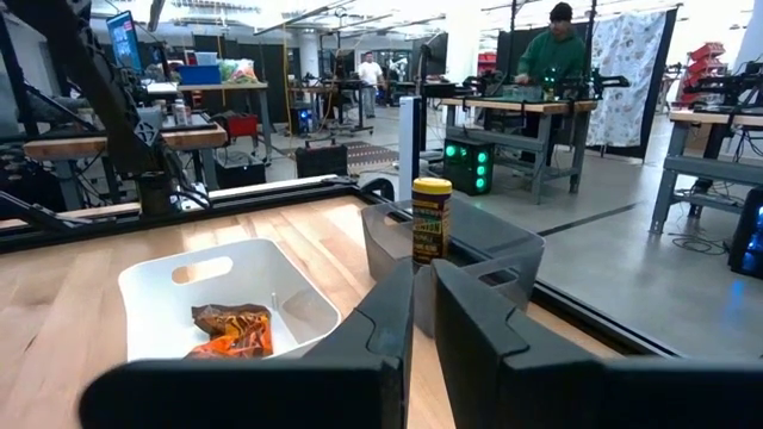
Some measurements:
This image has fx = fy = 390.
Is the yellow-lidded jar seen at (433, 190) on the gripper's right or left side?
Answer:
right
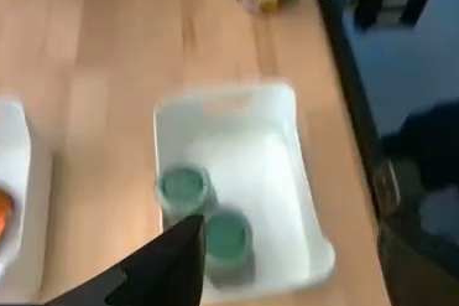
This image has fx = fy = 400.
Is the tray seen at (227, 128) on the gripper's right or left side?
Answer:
left
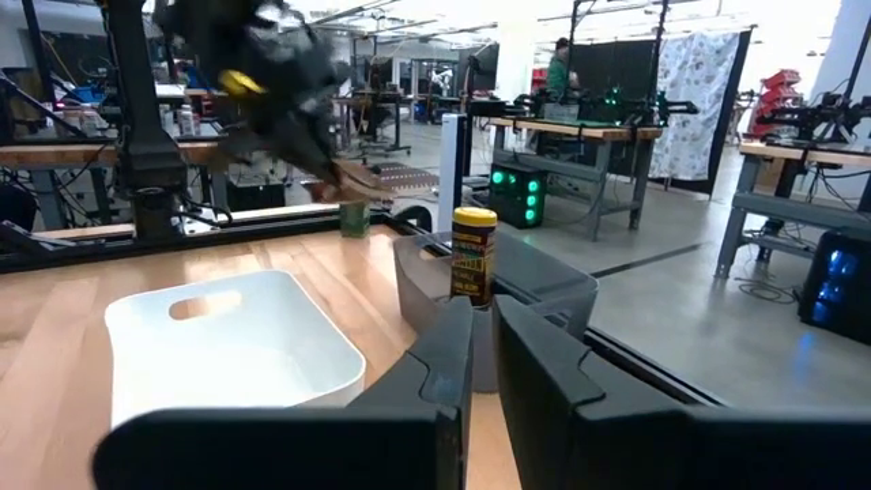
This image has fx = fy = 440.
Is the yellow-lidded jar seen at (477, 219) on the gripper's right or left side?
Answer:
right
